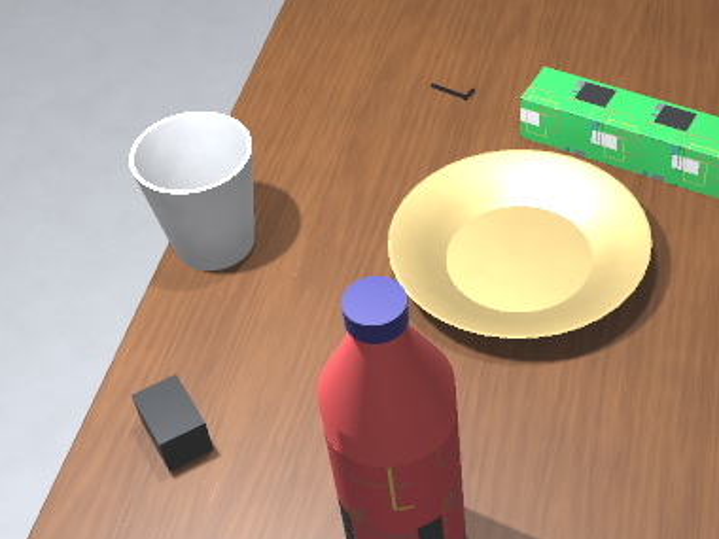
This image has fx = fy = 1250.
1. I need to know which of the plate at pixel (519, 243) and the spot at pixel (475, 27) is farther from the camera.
the spot at pixel (475, 27)
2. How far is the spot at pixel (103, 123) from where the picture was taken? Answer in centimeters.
209 cm
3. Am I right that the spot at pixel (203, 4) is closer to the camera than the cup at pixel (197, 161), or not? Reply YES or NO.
NO
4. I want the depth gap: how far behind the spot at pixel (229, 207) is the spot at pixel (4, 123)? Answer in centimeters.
128 cm
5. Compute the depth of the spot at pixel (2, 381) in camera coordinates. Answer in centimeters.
174 cm
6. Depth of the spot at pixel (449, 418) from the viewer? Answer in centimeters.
61 cm
